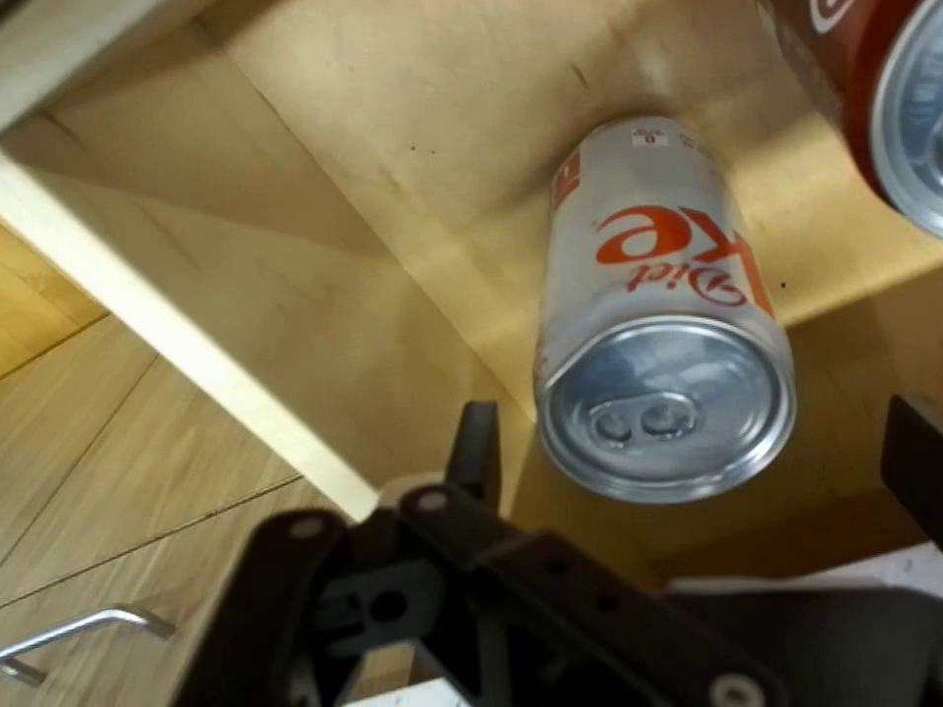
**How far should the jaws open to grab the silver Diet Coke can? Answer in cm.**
Around 4.5 cm.

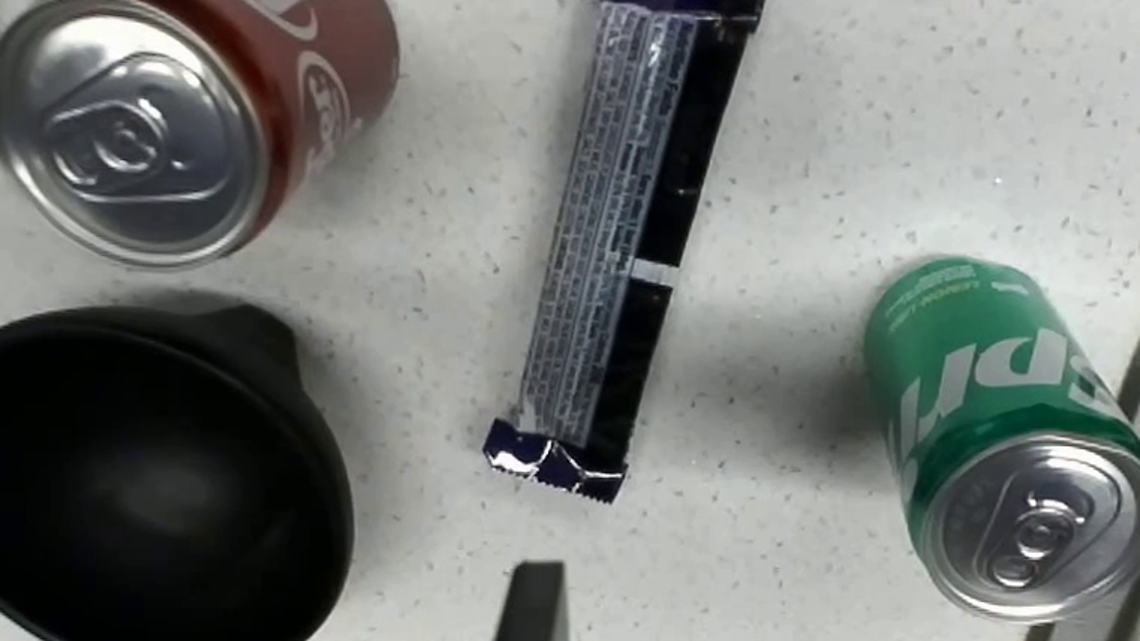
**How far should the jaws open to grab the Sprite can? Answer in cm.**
Around 5.1 cm.

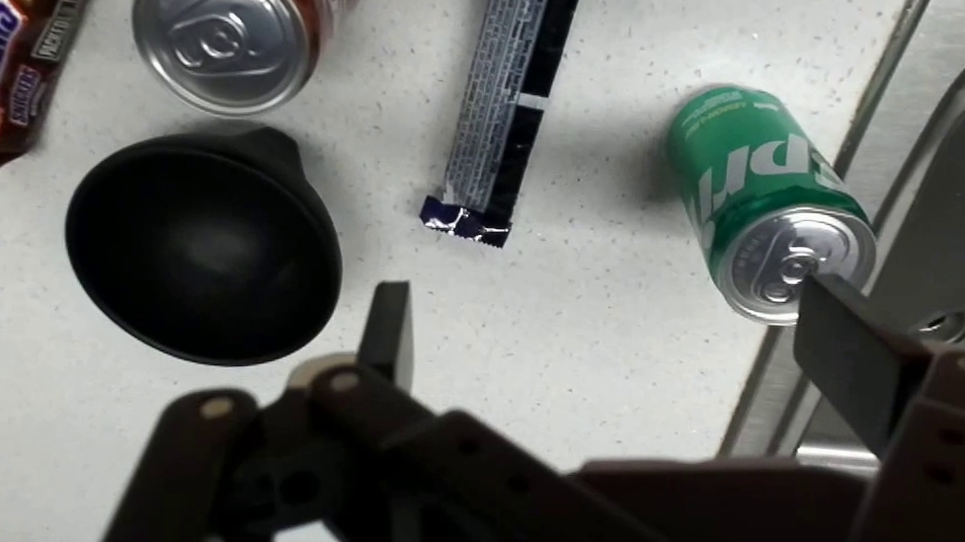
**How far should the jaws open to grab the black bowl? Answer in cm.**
Around 12.0 cm.

